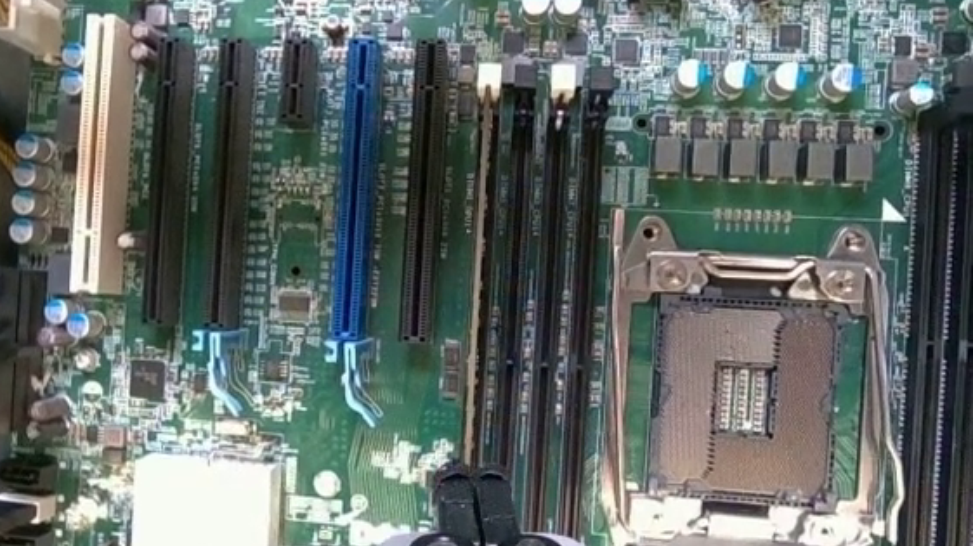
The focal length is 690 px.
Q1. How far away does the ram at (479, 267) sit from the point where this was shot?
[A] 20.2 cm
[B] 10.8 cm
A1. [A]

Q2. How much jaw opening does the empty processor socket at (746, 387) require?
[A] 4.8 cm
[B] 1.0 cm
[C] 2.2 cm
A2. [A]

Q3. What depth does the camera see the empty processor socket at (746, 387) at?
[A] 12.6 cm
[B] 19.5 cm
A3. [B]

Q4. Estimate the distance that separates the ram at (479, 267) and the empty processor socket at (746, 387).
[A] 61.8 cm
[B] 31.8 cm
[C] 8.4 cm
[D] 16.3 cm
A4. [C]

